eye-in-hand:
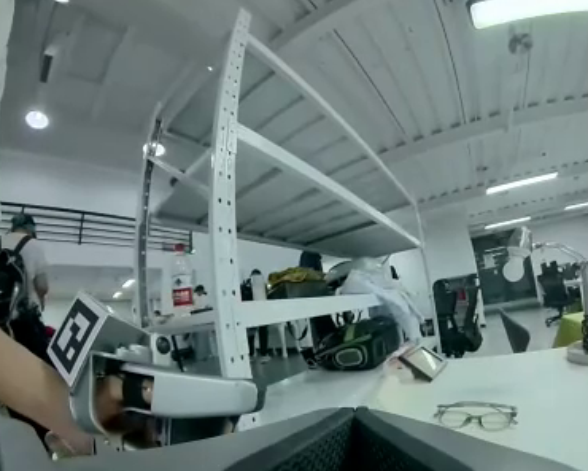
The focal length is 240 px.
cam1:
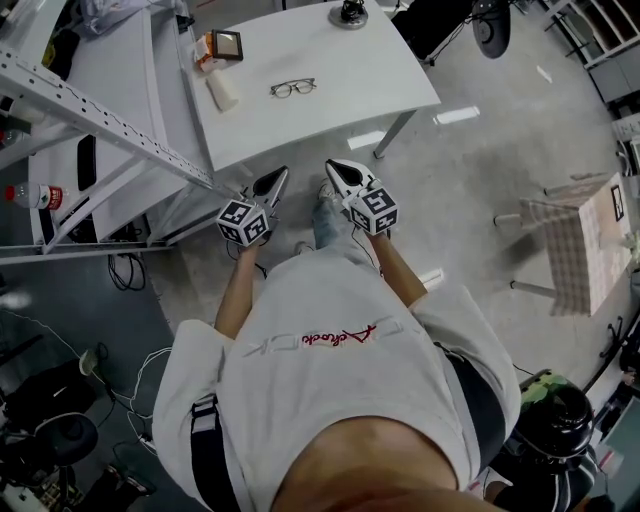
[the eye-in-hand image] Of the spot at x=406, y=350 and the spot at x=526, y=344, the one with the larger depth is the spot at x=526, y=344.
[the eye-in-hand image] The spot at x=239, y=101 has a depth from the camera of 1.007 m.
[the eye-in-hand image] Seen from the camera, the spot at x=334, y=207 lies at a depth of 1.099 m.
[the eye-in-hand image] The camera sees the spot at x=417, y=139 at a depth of 2.713 m.
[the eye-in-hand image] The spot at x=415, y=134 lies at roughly 2.650 m from the camera.
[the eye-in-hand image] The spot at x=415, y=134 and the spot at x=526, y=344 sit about 2.598 m from each other.
